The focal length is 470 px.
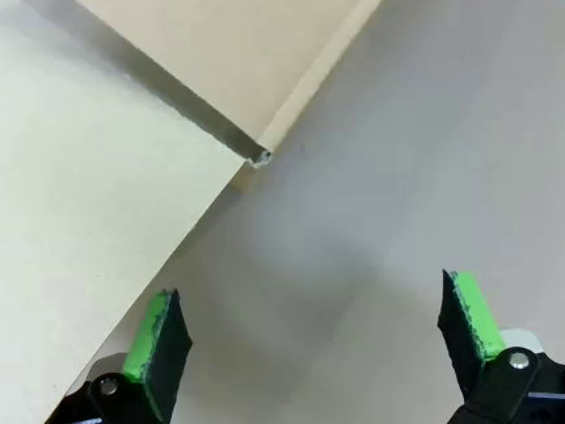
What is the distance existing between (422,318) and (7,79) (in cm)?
23.3

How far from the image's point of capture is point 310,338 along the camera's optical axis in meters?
0.25

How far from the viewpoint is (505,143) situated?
26.7 cm

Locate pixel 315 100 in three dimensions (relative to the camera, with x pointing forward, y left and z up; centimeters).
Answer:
(25.6, -1.8, 6.1)

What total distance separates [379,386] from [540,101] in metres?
0.20

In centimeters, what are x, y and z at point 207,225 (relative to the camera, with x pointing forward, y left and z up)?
(24.8, 3.9, -0.7)

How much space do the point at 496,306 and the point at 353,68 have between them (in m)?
0.16

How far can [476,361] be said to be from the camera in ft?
0.35

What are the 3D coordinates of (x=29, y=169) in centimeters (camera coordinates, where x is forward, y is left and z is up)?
(11.9, 7.0, 1.1)

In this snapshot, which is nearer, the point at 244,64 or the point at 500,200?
the point at 244,64

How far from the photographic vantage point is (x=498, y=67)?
0.882 ft

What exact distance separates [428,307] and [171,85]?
0.618ft

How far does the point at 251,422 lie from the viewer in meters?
0.25

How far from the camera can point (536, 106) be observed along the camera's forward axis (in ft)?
0.89

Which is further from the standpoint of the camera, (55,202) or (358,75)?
(358,75)

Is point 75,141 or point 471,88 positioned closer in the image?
point 75,141

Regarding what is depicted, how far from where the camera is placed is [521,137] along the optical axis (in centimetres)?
26.8

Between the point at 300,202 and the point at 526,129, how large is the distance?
15.1 cm

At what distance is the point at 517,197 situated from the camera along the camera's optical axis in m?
0.27

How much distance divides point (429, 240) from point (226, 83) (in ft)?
0.55

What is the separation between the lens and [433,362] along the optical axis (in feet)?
0.84
